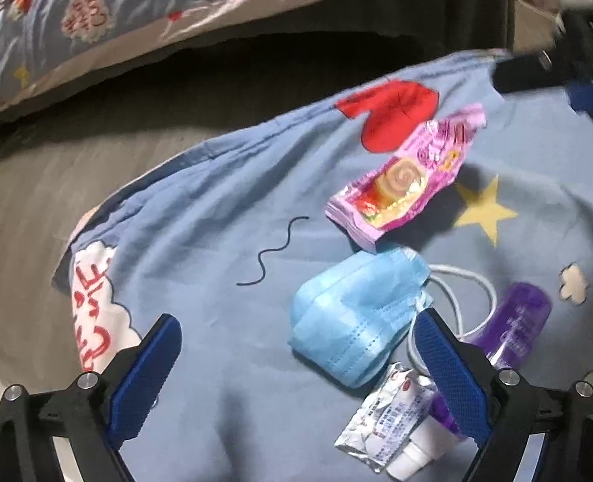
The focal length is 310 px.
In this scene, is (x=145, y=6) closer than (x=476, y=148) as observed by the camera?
No

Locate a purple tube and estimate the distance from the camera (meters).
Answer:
[517, 326], 0.124 meters

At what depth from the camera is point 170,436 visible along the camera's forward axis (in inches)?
5.77

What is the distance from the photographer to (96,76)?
0.558m

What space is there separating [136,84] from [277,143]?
2.447 feet

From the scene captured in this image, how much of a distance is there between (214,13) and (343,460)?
55.2cm

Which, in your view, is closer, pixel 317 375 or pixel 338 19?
pixel 317 375

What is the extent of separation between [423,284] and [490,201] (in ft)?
0.270

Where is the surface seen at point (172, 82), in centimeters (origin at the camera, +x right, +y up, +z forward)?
(-31.7, 40.0, 65.8)

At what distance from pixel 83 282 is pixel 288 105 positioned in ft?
1.631

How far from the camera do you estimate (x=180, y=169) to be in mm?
211

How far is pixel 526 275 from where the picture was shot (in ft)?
0.521

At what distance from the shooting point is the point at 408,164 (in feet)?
0.576

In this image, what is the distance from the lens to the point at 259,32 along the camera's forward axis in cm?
44.3

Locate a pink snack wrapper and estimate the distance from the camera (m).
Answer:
(403, 182), 0.173 m

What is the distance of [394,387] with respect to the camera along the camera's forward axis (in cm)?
14.3

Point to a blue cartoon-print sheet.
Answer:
[209,182]

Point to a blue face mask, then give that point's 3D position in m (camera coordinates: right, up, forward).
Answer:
(358, 311), at (0.029, -0.033, 0.140)

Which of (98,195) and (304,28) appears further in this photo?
(98,195)

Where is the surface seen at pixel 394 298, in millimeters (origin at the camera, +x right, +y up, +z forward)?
(51, -30, 152)

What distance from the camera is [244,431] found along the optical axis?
147 millimetres

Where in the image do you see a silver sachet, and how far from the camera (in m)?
(383, 425), 0.134 m
